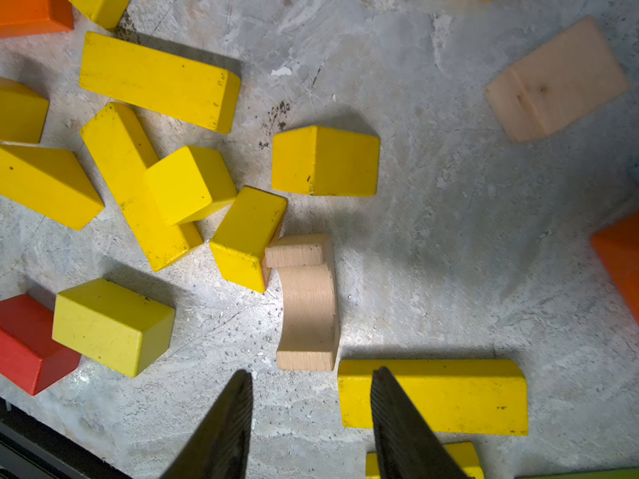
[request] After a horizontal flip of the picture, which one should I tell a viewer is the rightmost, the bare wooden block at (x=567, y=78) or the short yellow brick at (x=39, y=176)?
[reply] The short yellow brick
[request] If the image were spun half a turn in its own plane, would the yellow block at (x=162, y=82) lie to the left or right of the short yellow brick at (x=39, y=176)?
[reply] Left
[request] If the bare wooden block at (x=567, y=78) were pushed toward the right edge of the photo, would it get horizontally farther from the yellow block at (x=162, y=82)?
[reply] Yes
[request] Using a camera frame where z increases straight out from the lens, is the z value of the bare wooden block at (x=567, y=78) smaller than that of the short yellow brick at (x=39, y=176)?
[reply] Yes
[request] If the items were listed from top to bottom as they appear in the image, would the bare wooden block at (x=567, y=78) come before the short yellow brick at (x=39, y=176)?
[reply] Yes
